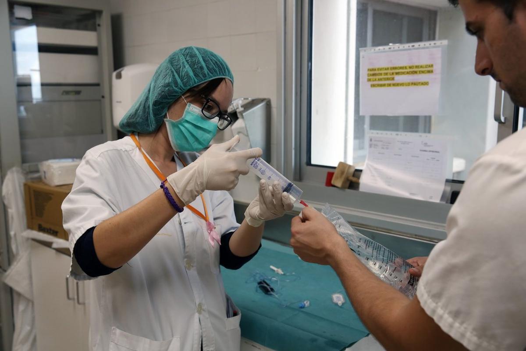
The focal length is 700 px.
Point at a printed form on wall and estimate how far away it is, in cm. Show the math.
Pixel: (406, 165)
Opposite edges: (365, 165), (447, 166)
Apparent size = √((447 − 365)² + (166 − 165)²) = 82 px
True size ≈ 24.0 cm
Distance from the camera = focal length × true size / apparent size = 700 × 24.0 / 82 = 204.9 cm
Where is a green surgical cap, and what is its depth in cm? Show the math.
Pixel: (172, 86)
Opposite edges: (121, 129), (213, 52)
Apparent size = √((213 − 121)² + (129 − 52)²) = 120 px
True size ≈ 28.9 cm
Distance from the camera = focal length × true size / apparent size = 700 × 28.9 / 120 = 168.6 cm
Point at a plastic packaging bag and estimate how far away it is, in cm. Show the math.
Pixel: (375, 256)
Opposite edges: (323, 209), (416, 291)
Apparent size = √((416 − 323)² + (291 − 209)²) = 124 px
True size ≈ 26.3 cm
Distance from the camera = focal length × true size / apparent size = 700 × 26.3 / 124 = 148.5 cm
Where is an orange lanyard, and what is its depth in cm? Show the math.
Pixel: (163, 179)
Opposite edges: (129, 134), (208, 220)
Apparent size = √((208 − 129)² + (220 − 134)²) = 117 px
True size ≈ 28.4 cm
Distance from the camera = focal length × true size / apparent size = 700 × 28.4 / 117 = 169.9 cm
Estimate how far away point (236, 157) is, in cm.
158.2
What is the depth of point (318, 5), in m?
2.224
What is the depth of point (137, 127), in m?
1.734
